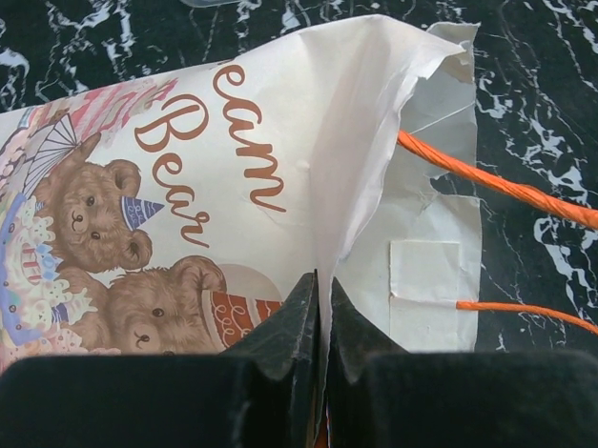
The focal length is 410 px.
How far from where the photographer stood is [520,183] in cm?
32.4

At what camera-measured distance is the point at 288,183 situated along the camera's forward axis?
15.5cm

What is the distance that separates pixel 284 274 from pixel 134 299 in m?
0.07

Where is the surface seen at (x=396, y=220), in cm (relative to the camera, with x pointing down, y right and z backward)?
(-0.2, 7.0, -29.3)

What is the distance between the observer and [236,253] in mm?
164

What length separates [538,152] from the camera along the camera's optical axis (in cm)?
33.1

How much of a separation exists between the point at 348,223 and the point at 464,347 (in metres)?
0.21

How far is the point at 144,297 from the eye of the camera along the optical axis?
18.1 cm

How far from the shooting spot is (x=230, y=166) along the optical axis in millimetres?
159

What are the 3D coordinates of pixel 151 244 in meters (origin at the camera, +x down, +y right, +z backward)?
(0.009, -0.063, -0.180)

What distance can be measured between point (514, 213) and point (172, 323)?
271mm

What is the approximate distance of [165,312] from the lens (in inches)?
6.96

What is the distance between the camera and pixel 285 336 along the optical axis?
87 millimetres

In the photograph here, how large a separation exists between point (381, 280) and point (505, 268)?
105mm

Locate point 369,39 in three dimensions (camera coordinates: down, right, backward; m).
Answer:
(-0.063, 0.024, -0.140)

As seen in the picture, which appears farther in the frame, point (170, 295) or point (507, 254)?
point (507, 254)

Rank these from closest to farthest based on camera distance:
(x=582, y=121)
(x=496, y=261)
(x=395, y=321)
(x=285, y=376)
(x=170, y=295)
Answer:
(x=285, y=376) < (x=170, y=295) < (x=395, y=321) < (x=496, y=261) < (x=582, y=121)

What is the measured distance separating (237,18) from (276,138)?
274 mm

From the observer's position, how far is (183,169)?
167 millimetres

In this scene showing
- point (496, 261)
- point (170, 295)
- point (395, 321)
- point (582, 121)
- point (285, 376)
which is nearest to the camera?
point (285, 376)

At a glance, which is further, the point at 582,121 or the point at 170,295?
the point at 582,121

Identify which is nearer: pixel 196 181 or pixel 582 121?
pixel 196 181

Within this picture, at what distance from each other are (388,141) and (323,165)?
1.11 inches
